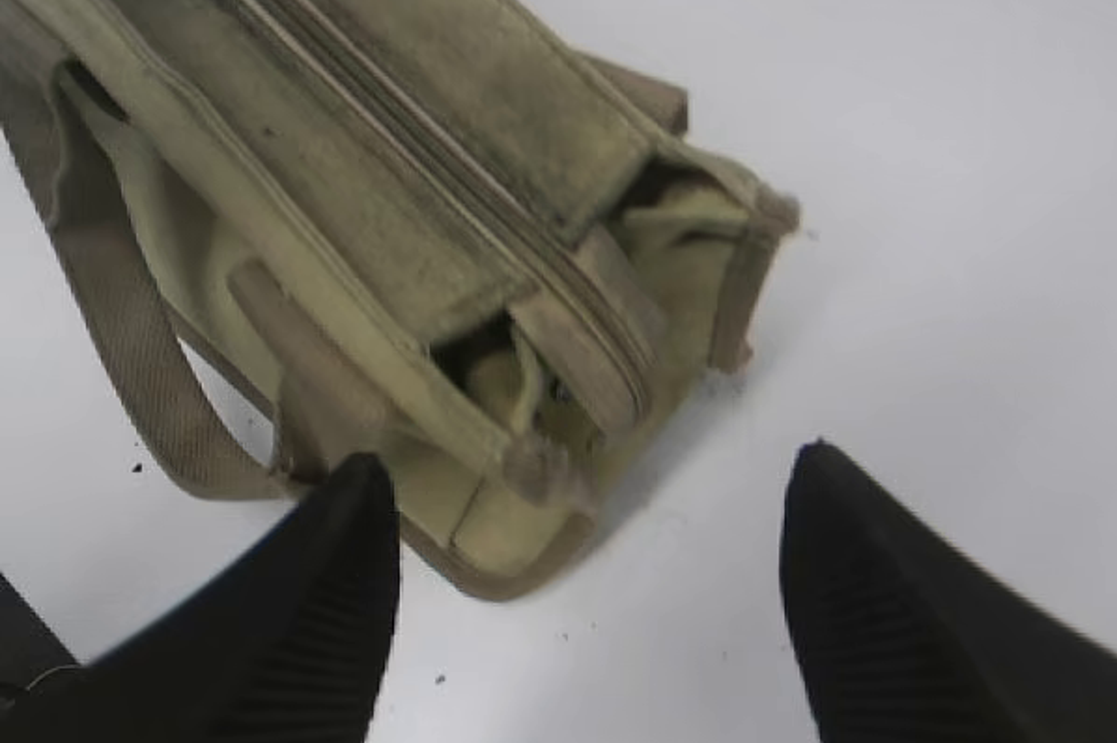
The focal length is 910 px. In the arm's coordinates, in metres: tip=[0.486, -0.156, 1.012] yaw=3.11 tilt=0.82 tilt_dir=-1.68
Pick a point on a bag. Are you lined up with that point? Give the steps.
Bag: pixel (312, 157)
Going straight down, the gripper lands at: (530, 644)
Offset right in the picture ≈ -0.057 m
Offset up in the picture ≈ 0.096 m
Picture right, in the arm's axes = (cos(yaw), sin(yaw)) = (cos(3.11), sin(3.11)) = (-1.000, 0.032)
Picture up, in the arm's axes = (-sin(yaw), cos(yaw)) = (-0.032, -1.000)
Move = offset right × picture right + offset up × picture up = -0.057 × (-1.000, 0.032) + 0.096 × (-0.032, -1.000) = (0.054, -0.098) m
New position = tip + move = (0.486, -0.156) + (0.054, -0.098) = (0.540, -0.254) m
Length of the move = √(0.054² + (-0.098)²) = 0.112 m
Lined up (within 0.02 m)? 0.112 ≥ 0.02, so no
